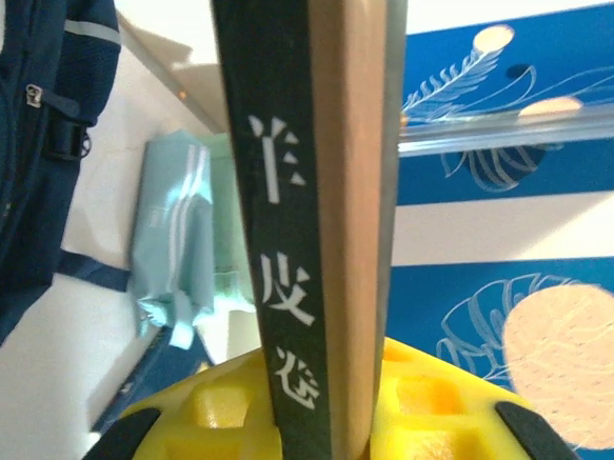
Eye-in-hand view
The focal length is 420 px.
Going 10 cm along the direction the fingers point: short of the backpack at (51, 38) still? Yes
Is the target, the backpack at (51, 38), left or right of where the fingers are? Left
